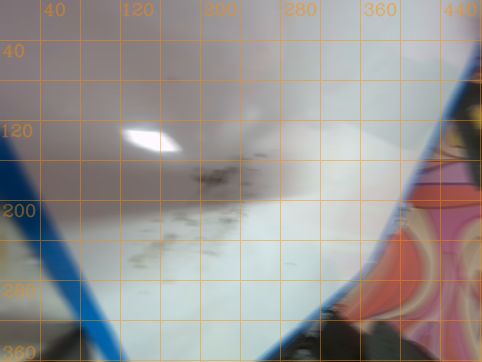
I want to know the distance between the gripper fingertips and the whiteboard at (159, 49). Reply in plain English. 83 millimeters.
